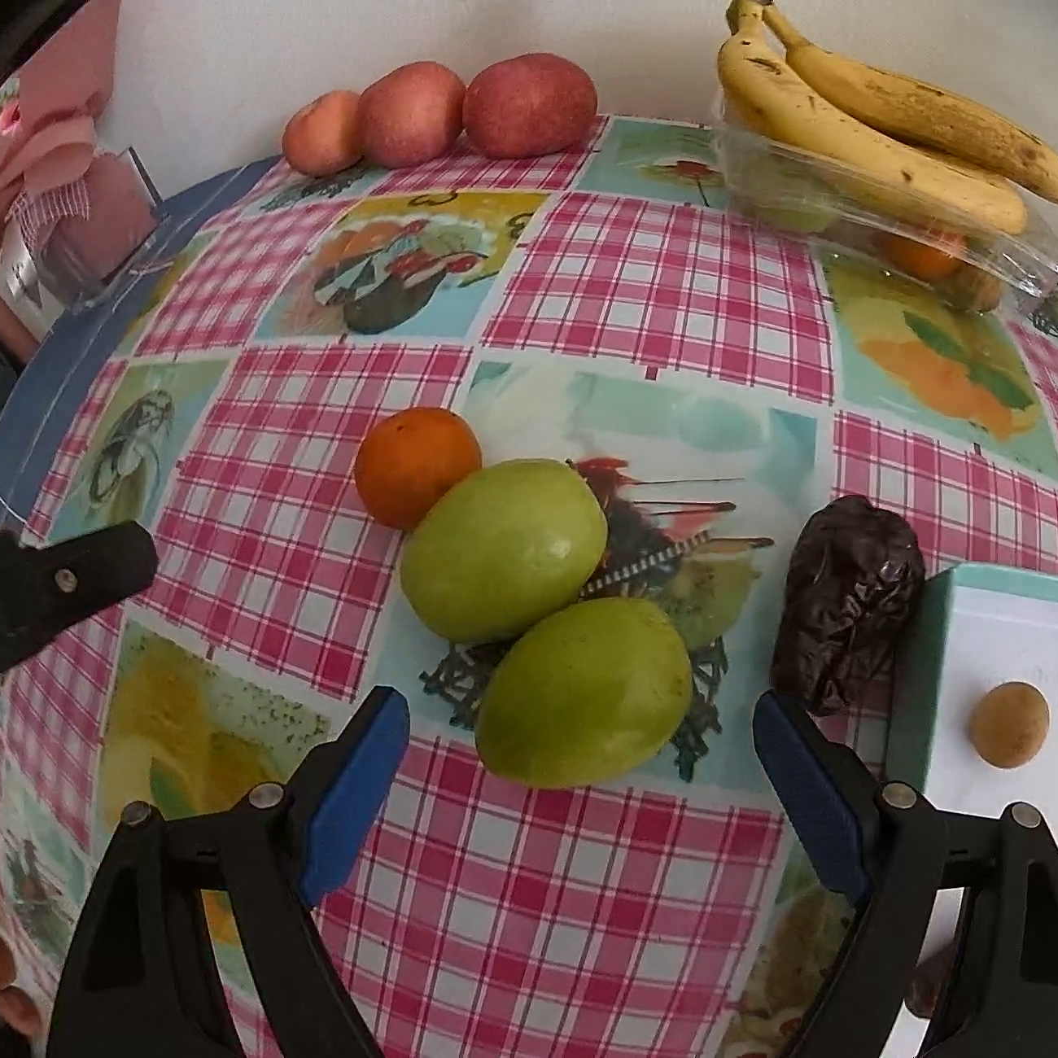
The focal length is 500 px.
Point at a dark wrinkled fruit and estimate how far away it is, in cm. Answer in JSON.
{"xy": [857, 574], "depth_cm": 10.2}
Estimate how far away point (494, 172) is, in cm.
21.7
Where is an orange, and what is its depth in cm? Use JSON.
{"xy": [414, 453], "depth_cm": 12.1}
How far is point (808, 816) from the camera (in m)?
0.078
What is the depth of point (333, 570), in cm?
14.1
